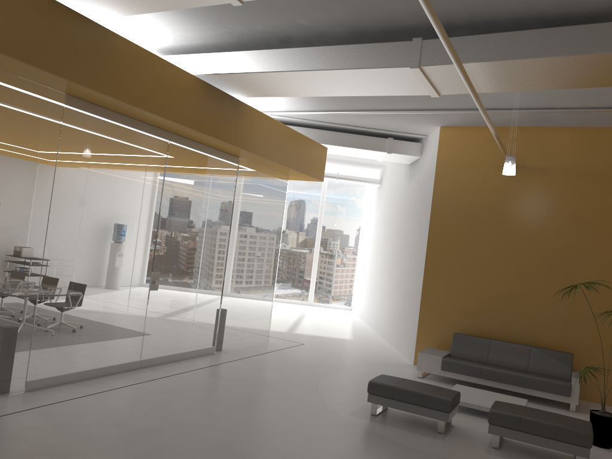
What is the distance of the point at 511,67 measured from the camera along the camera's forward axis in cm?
552

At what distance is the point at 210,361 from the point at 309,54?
4.75 metres

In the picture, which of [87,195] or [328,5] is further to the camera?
[87,195]

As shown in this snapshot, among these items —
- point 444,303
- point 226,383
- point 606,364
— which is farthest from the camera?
point 444,303

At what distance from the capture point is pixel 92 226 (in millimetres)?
6346

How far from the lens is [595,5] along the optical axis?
4.98 metres

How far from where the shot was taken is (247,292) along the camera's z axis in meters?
9.48

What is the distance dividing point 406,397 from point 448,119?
17.4 feet

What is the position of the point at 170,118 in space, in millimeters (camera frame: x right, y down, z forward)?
(-1695, -1388, 6636)

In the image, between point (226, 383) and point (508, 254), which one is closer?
point (226, 383)

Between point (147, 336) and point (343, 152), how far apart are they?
615 centimetres

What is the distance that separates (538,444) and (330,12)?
5110 mm

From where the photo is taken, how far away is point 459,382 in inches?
346

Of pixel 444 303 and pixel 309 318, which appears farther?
pixel 309 318

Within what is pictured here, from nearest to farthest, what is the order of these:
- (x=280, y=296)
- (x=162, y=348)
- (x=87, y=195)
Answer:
(x=87, y=195)
(x=162, y=348)
(x=280, y=296)

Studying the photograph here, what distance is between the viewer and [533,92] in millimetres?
7544

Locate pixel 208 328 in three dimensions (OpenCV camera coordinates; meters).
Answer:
(-1.57, 1.60, 8.59)

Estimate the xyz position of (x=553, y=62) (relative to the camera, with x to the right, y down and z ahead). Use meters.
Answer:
(2.47, -1.66, 5.28)

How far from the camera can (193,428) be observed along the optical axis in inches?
207

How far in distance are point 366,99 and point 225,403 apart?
5358 millimetres

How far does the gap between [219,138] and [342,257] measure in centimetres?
1091

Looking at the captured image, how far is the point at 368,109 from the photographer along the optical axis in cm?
943

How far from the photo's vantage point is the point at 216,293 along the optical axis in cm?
867
